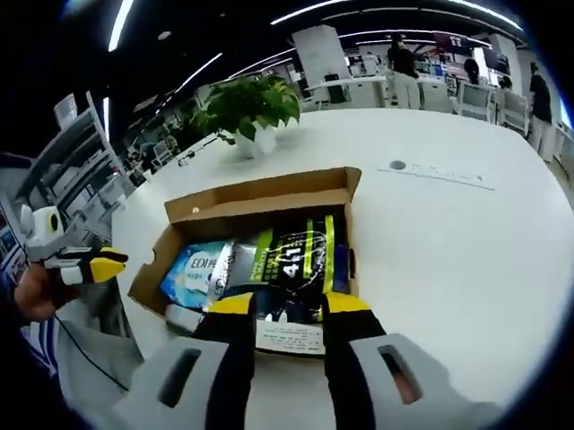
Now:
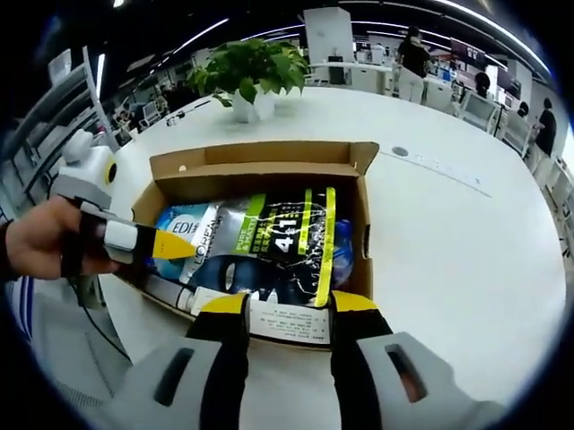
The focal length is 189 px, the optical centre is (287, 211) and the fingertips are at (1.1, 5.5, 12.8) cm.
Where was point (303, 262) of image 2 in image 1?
[308, 285]
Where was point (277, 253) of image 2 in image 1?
[285, 279]
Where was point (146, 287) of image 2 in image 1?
[169, 315]
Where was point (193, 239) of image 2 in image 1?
[213, 274]
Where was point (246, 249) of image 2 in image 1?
[258, 278]
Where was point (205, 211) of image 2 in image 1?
[222, 249]
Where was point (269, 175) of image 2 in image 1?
[270, 212]
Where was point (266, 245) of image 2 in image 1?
[276, 273]
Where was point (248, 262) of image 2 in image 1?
[261, 289]
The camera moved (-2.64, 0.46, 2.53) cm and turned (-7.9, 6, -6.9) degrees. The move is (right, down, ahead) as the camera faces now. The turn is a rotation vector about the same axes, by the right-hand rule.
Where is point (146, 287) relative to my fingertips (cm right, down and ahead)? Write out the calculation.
In image 1: (169, 315)
Lens distortion: too large to triangulate
Depth ≈ 18.0 cm
Right of the camera ≈ -18.4 cm
Down from the camera ≈ 9.8 cm
From the fingertips = (right, down, depth) - fingertips = (-18.4, 9.8, 18.0) - (1.1, 5.5, 12.8) = (-19.5, 4.3, 5.2) cm
Between the fingers? no
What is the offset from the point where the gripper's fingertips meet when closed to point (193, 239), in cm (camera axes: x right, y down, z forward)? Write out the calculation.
In image 1: (213, 274)
Lens distortion: small
Without the rotation = (213, 274) rotated by (7.9, -6, 6.9) degrees = (186, 238)
Shift in x = 186 - 193 = -7 px, too small to triangulate
Depth ≈ 20.7 cm
Right of the camera ≈ -11.5 cm
Down from the camera ≈ 3.4 cm
From the fingertips = (right, down, depth) - fingertips = (-11.5, 3.4, 20.7) - (1.1, 5.5, 12.8) = (-12.6, -2.1, 7.9) cm
Between the fingers? no
